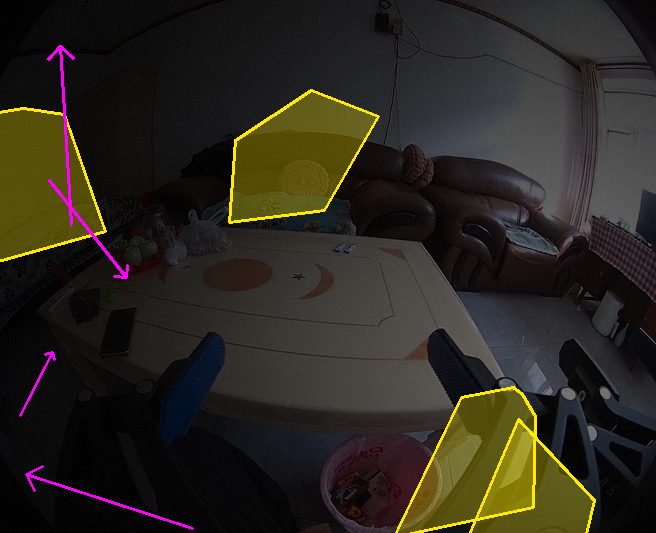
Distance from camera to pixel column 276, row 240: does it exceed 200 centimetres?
No
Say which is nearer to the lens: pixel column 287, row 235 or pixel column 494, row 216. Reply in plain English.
The closer one is pixel column 287, row 235.
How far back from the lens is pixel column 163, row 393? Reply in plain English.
The camera is 6.4 centimetres from pixel column 163, row 393.
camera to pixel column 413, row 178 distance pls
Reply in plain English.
I'd say 185.2 centimetres.
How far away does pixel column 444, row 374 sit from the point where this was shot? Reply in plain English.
It's 9.3 centimetres away.
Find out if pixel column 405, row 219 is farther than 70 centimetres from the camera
Yes
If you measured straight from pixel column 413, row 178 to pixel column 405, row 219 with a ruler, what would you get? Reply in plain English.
Estimated: 69.5 centimetres.
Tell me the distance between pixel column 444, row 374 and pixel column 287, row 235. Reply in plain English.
roughly 94.7 centimetres
